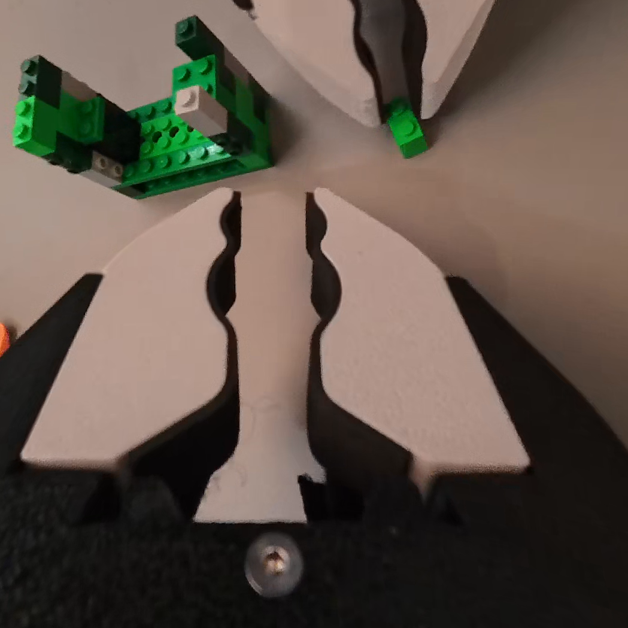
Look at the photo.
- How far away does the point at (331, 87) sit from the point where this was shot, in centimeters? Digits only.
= 12.9
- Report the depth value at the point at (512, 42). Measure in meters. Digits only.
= 0.145
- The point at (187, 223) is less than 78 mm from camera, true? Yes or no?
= no
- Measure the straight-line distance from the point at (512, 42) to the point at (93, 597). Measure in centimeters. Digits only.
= 17.0
